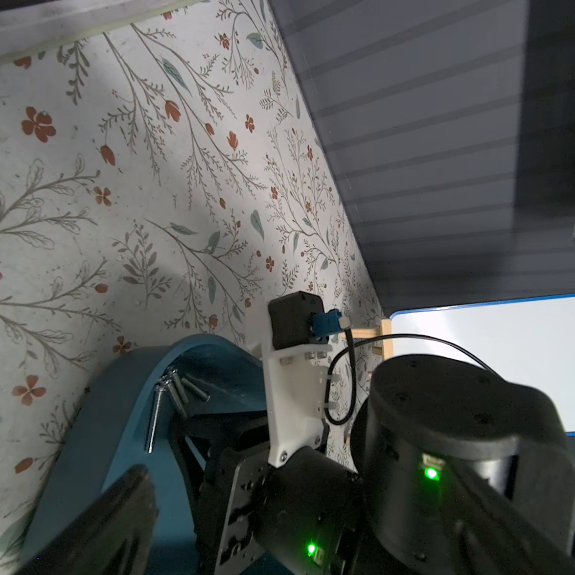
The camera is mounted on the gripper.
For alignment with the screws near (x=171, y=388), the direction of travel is left.
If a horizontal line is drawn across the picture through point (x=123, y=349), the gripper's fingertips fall below it.
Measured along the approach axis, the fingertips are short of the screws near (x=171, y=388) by 13 cm.
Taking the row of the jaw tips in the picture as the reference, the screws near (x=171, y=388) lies above it.
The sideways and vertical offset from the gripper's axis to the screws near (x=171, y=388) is 9 cm left and 8 cm down.
